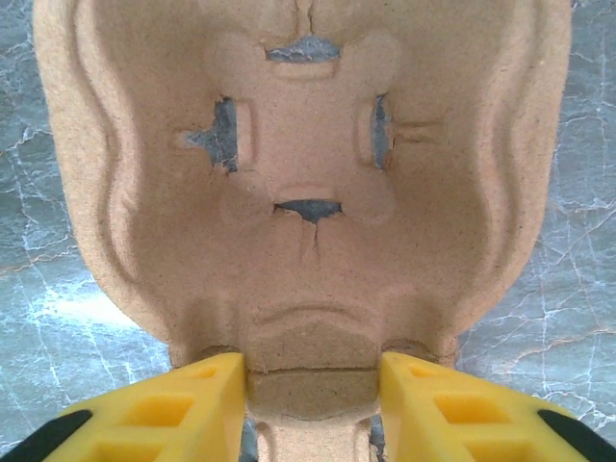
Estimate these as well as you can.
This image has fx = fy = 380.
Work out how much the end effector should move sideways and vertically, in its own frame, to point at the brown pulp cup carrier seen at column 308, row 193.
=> left by 0.1 in and up by 1.2 in
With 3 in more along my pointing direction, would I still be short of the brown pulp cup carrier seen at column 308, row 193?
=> no
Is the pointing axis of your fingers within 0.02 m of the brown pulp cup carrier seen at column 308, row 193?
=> no
